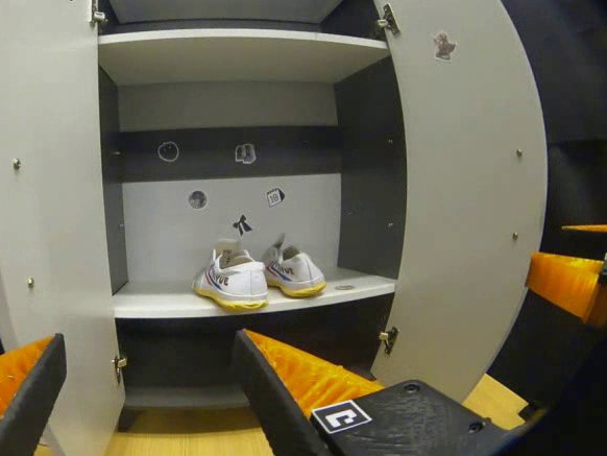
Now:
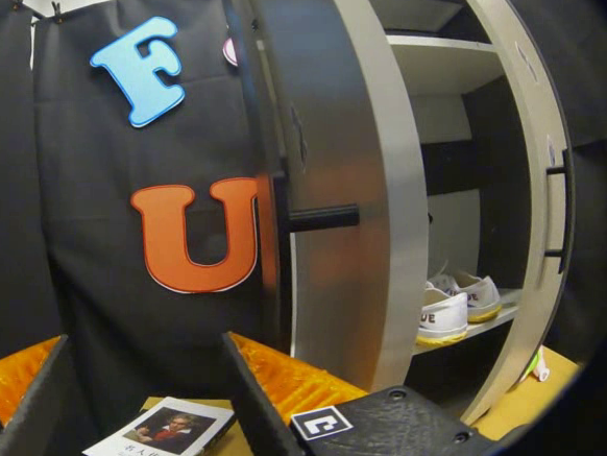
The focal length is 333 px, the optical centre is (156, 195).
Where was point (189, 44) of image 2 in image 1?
hidden
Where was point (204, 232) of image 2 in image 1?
hidden
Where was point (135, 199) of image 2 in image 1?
hidden
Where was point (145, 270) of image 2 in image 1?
hidden
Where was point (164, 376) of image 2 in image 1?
hidden
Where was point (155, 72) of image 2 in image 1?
hidden
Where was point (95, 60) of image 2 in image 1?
hidden
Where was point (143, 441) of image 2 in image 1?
hidden
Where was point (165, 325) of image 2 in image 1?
hidden
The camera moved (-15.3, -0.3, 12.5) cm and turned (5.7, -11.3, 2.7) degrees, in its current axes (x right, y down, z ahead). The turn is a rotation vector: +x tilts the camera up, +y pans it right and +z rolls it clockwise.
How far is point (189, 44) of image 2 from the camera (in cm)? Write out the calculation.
In image 1: hidden, so can't triangulate
Depth by eye ≈ 90.9 cm
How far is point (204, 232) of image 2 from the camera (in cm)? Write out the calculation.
In image 1: hidden, so can't triangulate
Depth by eye ≈ 87.7 cm
